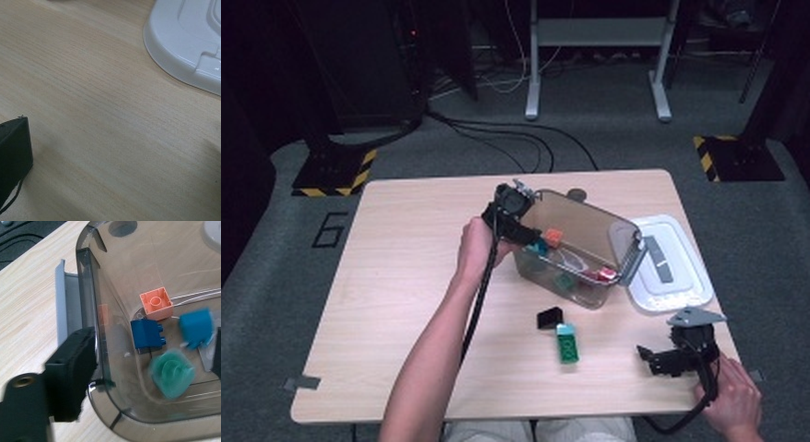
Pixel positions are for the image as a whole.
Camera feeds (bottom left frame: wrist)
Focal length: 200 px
* **grip width for the blurred blue block at 196,326:** 3.6 cm.
* **camera range to the blurred teal-green block at 171,374:** 20.9 cm.
* **the blurred teal-green block at 171,374 span across:** 4.5 cm.
* **measured distance the blurred blue block at 196,326 to the blurred teal-green block at 171,374:** 6.0 cm.
